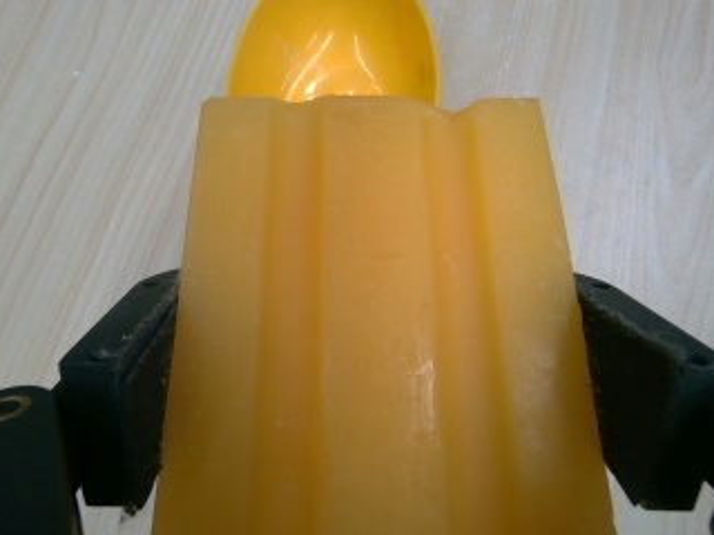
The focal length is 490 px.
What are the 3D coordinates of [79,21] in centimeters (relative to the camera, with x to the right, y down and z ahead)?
(-15.4, -13.7, 25.7)

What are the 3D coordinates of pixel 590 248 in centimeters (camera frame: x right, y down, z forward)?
(9.9, -0.8, 21.3)

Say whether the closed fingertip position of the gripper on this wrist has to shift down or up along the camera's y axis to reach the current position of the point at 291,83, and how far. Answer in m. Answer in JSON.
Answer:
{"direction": "up", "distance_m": 0.093}

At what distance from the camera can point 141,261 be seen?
22.0cm

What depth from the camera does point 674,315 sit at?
20.4 centimetres

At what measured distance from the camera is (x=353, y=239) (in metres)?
0.08

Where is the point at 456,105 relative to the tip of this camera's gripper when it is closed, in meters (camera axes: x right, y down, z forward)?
(0.045, -0.084, 0.119)

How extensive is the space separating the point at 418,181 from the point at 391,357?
31 millimetres

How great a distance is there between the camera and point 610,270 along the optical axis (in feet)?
0.69

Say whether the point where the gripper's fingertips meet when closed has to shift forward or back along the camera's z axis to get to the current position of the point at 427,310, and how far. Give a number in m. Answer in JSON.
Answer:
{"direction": "back", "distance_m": 0.034}

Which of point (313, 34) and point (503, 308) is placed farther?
point (313, 34)

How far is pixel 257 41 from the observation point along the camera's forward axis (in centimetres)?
21.5

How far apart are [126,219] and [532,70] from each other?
0.21 meters

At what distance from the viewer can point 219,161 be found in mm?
86

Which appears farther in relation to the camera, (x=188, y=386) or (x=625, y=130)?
(x=625, y=130)

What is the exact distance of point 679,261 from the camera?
210 millimetres

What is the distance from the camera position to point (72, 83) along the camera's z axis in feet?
0.81

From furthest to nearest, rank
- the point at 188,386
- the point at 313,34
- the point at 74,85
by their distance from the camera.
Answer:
the point at 74,85
the point at 313,34
the point at 188,386

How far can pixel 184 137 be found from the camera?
0.773 feet

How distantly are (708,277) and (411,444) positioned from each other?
0.631ft

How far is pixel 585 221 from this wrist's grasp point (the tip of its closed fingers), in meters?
0.14

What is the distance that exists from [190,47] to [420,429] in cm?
24.5

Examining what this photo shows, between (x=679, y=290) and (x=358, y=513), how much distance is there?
19.2 centimetres

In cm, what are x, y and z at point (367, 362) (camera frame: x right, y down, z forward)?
(0.1, 1.5, 7.7)

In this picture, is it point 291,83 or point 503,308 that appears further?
point 291,83

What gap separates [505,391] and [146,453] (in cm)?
5.6

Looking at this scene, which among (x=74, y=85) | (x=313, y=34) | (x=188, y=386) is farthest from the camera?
(x=74, y=85)
